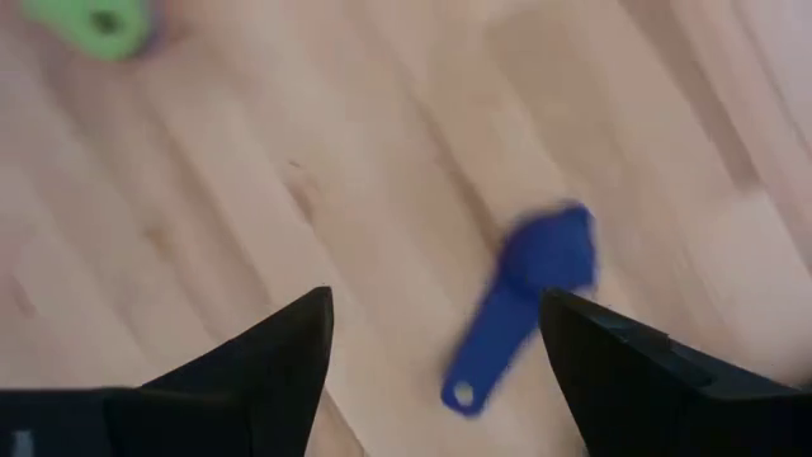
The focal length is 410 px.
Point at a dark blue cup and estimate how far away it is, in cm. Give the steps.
Location: (533, 286)
Opposite edges: (443, 379), (590, 215)
Size in the image = √((590 − 443)² + (379 − 215)²) = 220 px
Real size ≈ 12.7 cm
Distance = focal length × real size ÷ size in the image = 410 × 12.7 ÷ 220 = 23.7 cm
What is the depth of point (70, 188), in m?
0.252
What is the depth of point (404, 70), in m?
0.235
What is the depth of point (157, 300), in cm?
25.5
